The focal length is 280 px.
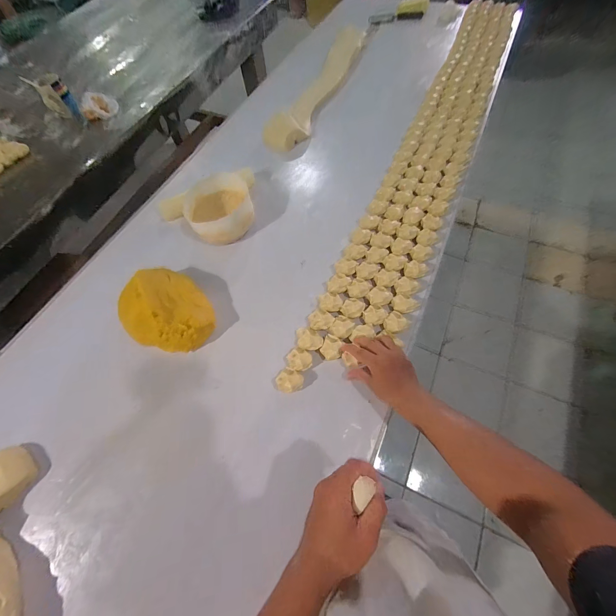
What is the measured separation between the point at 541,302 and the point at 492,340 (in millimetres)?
309

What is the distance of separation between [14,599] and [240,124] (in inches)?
48.63

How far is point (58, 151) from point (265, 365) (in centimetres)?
103.4

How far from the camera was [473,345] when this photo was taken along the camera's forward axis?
139.1 cm

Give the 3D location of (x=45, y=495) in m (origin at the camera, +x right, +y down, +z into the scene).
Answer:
(-0.460, 0.329, 0.498)

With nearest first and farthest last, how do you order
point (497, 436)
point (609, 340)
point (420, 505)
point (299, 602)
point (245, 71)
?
point (299, 602) < point (497, 436) < point (420, 505) < point (609, 340) < point (245, 71)

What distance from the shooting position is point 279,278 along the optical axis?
0.694m

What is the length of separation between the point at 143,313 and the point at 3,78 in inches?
63.68

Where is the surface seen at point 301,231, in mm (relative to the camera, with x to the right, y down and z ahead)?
(-16, -202, 749)

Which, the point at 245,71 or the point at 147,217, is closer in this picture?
the point at 147,217

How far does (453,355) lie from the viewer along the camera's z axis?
1.379 m

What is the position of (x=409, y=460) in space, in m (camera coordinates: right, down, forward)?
(0.429, 0.644, 1.199)

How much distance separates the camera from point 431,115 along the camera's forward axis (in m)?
0.895

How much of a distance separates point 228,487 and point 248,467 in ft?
0.150

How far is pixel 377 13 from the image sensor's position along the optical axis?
130.8 centimetres

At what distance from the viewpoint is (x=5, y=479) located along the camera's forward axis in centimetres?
48.7

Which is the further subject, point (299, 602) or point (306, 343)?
point (306, 343)

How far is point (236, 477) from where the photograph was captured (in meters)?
0.513

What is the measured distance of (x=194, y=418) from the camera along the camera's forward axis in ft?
1.836

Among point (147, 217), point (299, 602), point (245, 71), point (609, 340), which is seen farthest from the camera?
point (245, 71)

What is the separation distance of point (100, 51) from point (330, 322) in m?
1.760

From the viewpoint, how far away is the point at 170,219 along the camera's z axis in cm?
72.7

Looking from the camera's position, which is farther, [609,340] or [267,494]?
[609,340]
